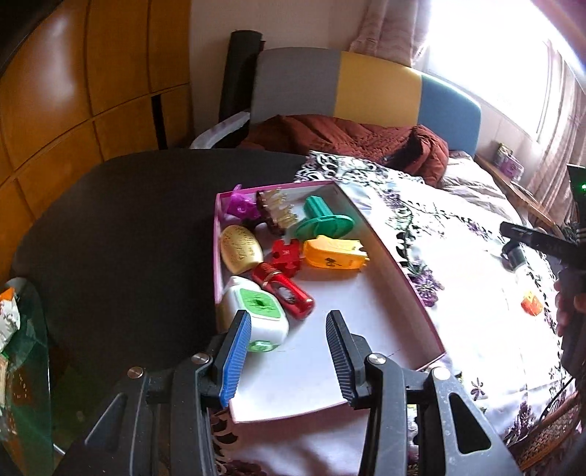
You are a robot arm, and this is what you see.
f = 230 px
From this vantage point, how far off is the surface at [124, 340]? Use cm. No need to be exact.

~18 cm

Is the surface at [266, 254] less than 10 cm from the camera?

Nope

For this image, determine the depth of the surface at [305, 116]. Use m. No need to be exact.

~0.75 m

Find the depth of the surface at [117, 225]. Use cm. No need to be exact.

~31 cm

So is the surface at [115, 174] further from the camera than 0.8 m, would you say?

Nope

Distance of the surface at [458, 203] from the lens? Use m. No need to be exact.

~0.43 m

